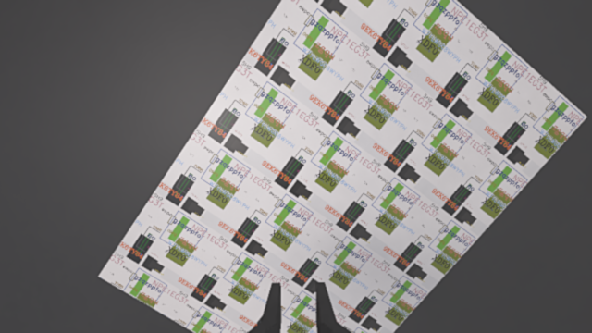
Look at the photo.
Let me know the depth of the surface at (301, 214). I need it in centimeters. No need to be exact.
Its depth is about 20 cm.
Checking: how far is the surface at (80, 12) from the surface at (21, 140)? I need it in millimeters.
Just about 93 mm.
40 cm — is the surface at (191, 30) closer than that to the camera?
yes
